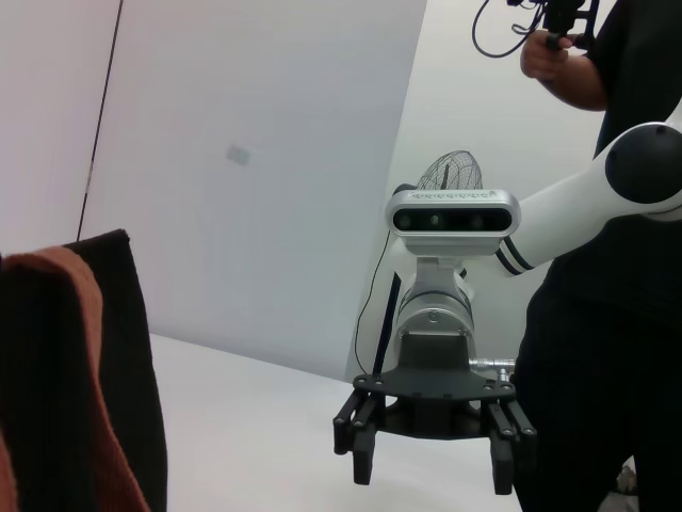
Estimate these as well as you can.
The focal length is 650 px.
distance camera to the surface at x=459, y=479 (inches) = 24.8
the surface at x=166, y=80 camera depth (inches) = 34.0
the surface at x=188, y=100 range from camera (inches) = 34.0
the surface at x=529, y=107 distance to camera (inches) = 107.6
